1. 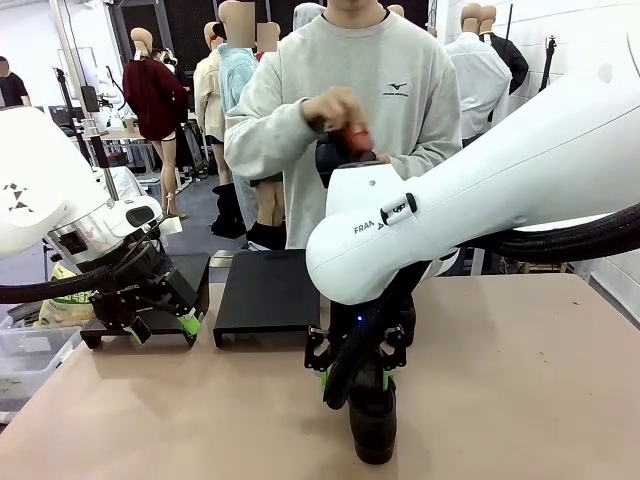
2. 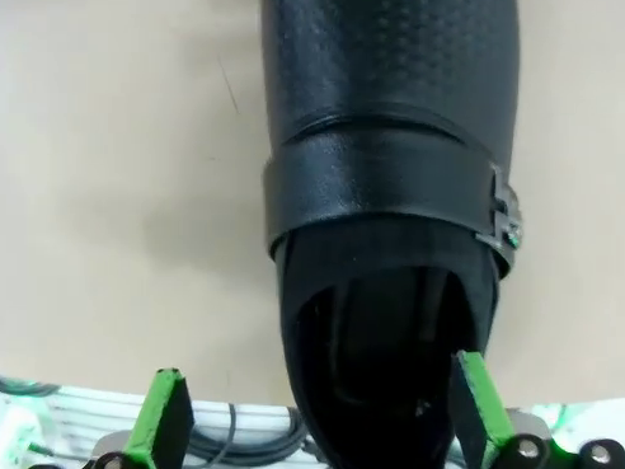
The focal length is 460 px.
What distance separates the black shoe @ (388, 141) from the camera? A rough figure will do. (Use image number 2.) 11 cm
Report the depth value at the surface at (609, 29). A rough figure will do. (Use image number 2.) 15 cm
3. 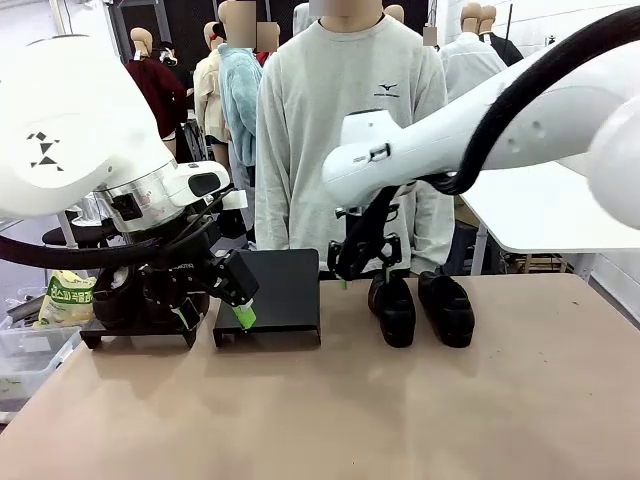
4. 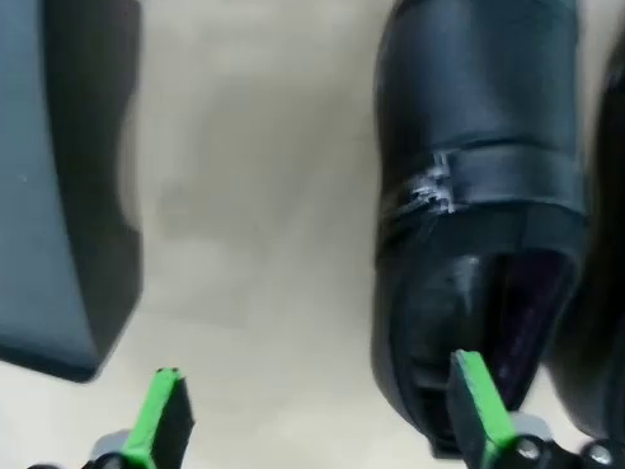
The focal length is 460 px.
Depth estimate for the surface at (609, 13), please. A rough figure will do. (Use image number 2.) 15 cm
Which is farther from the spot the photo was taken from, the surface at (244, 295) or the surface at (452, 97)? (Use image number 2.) The surface at (244, 295)
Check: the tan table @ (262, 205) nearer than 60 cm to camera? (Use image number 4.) Yes
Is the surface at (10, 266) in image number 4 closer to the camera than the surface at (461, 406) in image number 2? No
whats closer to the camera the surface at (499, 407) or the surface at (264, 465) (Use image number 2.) The surface at (499, 407)
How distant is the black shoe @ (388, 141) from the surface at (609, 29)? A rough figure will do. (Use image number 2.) 13 cm
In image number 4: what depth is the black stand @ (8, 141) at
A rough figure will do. 14 cm
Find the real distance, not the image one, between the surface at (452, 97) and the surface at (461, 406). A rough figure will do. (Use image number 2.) 8 cm
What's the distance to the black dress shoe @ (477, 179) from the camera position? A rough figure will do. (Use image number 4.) 16 cm
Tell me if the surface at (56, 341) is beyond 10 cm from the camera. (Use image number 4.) Yes
